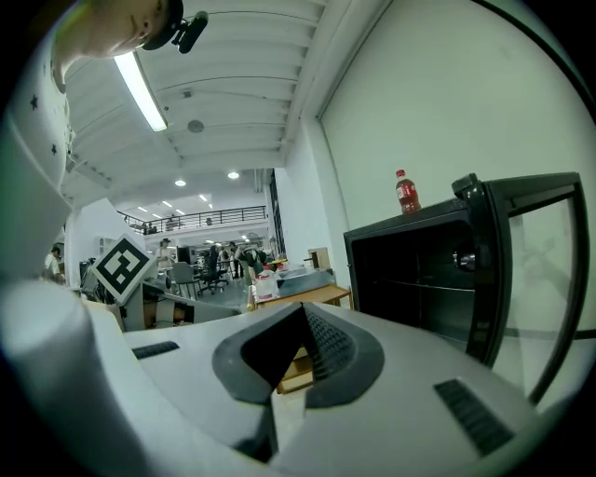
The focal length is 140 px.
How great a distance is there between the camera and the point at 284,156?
2.317 meters

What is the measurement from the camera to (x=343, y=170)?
4.087ft

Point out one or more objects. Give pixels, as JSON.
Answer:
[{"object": "open fridge", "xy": [419, 280]}]

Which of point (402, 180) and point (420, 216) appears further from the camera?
point (402, 180)

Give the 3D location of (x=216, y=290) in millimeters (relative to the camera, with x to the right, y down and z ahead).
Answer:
(-2016, 1347, 2897)

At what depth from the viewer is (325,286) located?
1.108m

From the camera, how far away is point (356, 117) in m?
0.932

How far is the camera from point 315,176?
4.446 ft

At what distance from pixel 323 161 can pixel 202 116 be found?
1.688m

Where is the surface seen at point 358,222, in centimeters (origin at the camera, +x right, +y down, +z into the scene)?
(47.9, -9.4, 115.1)

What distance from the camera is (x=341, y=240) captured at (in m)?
1.236

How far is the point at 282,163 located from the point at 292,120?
0.854 meters

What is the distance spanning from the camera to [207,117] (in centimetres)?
131.6

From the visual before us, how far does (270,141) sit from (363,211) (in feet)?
6.516

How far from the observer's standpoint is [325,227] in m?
1.289

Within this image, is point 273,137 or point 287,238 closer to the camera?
point 273,137

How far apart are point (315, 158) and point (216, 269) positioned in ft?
10.048

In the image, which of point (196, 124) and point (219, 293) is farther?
point (219, 293)
